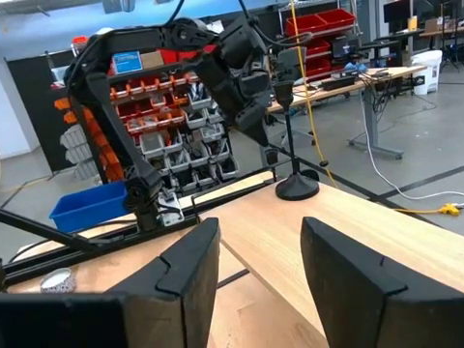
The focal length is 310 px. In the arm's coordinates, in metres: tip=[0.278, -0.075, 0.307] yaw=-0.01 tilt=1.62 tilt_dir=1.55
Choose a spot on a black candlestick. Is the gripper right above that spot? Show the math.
Black candlestick: at (298, 188)
Going straight down, the gripper lands: below the picture
Offset right in the picture ≈ 0.069 m
Offset up in the picture ≈ 0.354 m
Picture right, in the arm's axes = (cos(yaw), sin(yaw)) = (cos(-0.01), sin(-0.01)) = (1.000, -0.010)
Picture up, in the arm's axes = (-sin(yaw), cos(yaw)) = (0.010, 1.000)
Move = offset right * picture right + offset up * picture up = 0.069 * (1.000, -0.010) + 0.354 * (0.010, 1.000) = (0.073, 0.353) m
Target = tip + move = (0.278, -0.075) + (0.073, 0.353) = (0.351, 0.278) m
Distance to move = sqrt(0.073^2 + 0.353^2) = 0.360 m
Lined up (within 0.02 m)? 0.360 >= 0.02, so no
